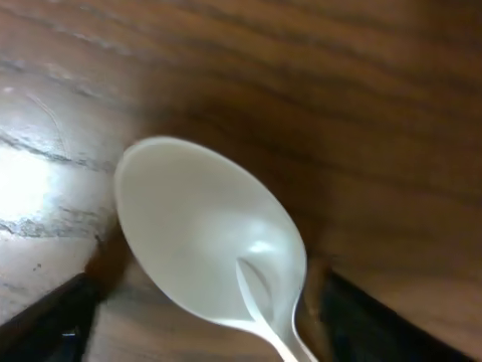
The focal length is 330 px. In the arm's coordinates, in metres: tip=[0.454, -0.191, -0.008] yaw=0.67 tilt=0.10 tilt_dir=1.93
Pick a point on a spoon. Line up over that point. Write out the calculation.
Spoon: at (205, 231)
Where the gripper would land: (200, 299)
Error right in the image ≈ 0.001 m
Error up in the image ≈ 0.025 m
Image right, in the arm's axes = (cos(yaw), sin(yaw)) = (cos(0.67), sin(0.67)) = (0.784, 0.621)
Image up, in the arm's axes = (-sin(yaw), cos(yaw)) = (-0.621, 0.784)
Move = error right × image right + error up × image up = 0.001 × (0.784, 0.621) + 0.025 × (-0.621, 0.784) = (-0.015, 0.020) m
Goal = tip + move = (0.454, -0.191) + (-0.015, 0.020) = (0.439, -0.171) m
Distance to move = √((-0.015)² + 0.020²) = 0.025 m
Lined up before moving (within 0.02 m)? 0.025 ≥ 0.02, so no
